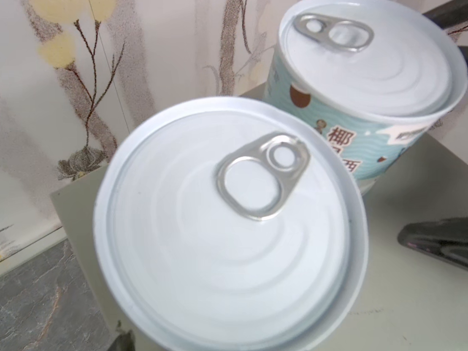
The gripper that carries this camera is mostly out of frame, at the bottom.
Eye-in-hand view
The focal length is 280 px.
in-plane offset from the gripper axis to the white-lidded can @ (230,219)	right: 8 mm; up: 39 mm
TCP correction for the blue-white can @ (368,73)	right: 65 mm; up: 74 mm
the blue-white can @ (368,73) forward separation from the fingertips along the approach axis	57 mm
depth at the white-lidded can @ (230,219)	89 mm
